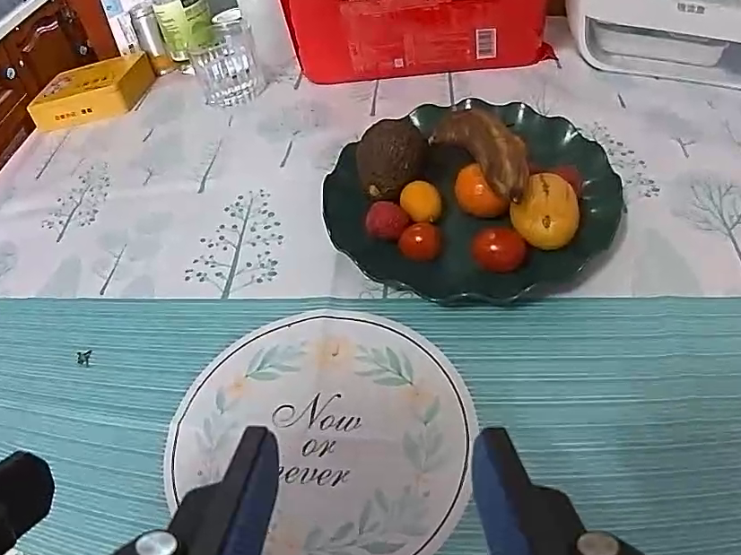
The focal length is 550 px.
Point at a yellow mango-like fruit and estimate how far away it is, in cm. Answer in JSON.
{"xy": [544, 212], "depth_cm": 36.8}
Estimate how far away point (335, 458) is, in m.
0.325
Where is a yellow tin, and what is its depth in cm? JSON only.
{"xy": [92, 91], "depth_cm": 64.0}
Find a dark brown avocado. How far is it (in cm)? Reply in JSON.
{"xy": [387, 156], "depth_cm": 42.3}
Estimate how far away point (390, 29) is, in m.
0.542
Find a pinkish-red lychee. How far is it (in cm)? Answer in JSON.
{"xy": [385, 221], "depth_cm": 40.9}
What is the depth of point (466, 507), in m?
0.295
